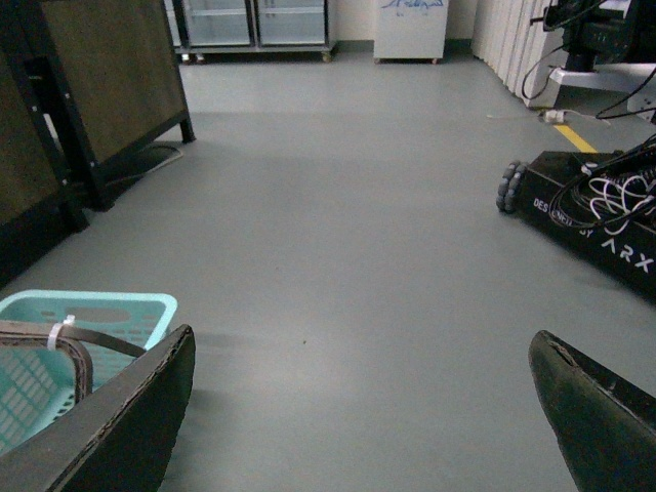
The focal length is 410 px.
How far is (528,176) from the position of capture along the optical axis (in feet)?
3.540

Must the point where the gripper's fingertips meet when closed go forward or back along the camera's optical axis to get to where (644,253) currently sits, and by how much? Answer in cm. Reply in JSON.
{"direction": "forward", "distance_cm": 72.5}

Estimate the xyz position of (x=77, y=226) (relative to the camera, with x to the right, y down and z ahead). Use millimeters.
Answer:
(-754, -75, 1216)

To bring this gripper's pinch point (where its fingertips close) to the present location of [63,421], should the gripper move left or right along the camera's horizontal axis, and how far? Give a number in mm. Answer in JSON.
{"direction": "left", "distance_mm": 51}

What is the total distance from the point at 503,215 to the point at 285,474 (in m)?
0.976

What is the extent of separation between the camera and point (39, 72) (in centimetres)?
108.4

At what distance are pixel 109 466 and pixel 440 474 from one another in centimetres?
63.6

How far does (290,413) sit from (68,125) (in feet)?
3.414

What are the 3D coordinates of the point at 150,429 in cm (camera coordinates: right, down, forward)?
(-3.4, 3.5, 7.8)

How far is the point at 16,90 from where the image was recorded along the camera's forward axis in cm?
100.2

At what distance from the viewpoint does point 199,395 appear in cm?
73.0

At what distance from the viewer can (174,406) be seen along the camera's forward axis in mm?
87

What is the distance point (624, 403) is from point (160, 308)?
64.2 centimetres

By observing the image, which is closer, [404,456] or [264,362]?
[404,456]

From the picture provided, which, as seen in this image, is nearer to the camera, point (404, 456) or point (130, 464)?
point (130, 464)

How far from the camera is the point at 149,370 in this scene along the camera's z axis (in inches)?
3.12

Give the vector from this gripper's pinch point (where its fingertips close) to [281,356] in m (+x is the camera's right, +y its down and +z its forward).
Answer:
(-0.100, 0.184, 0.700)

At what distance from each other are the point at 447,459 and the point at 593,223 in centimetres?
62.1

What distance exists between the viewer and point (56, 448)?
0.202 ft

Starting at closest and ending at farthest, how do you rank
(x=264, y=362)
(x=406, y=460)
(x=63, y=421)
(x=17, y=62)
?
1. (x=63, y=421)
2. (x=406, y=460)
3. (x=264, y=362)
4. (x=17, y=62)

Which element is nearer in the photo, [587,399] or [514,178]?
[587,399]

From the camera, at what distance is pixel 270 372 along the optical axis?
0.768m

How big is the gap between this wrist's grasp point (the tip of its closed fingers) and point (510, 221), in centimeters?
123.5

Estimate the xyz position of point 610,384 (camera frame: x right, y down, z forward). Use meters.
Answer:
(0.054, 0.026, 0.077)

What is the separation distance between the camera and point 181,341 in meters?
0.090

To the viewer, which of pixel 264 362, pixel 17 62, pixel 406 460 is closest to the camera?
pixel 406 460
